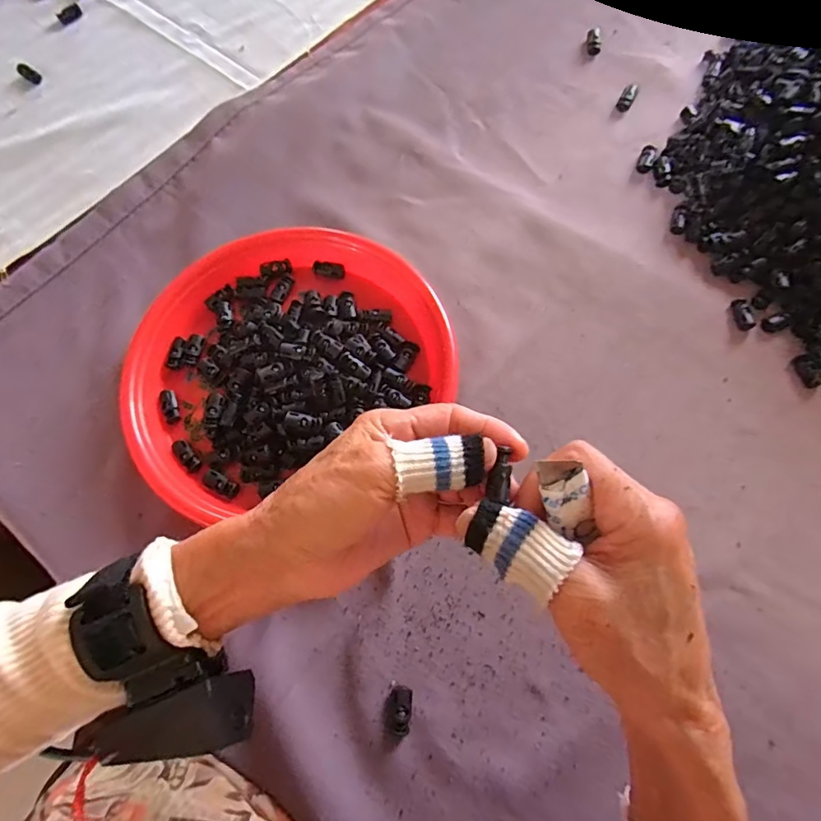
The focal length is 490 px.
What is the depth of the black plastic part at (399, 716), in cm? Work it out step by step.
Opposite edges: (400, 684), (395, 738)
Physical size: about 3.6 cm
Apparent size = sqrt((400 - 395)^2 + (738 - 684)^2) = 54 px
Depth = focal length * physical size / apparent size = 490 * 3.6 / 54 = 32.7 cm
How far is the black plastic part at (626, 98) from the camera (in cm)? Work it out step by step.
Opposite edges: (636, 84), (619, 112)
Physical size: about 3.4 cm
Apparent size = sqrt((636 - 619)^2 + (112 - 84)^2) = 33 px
Depth = focal length * physical size / apparent size = 490 * 3.4 / 33 = 50.5 cm
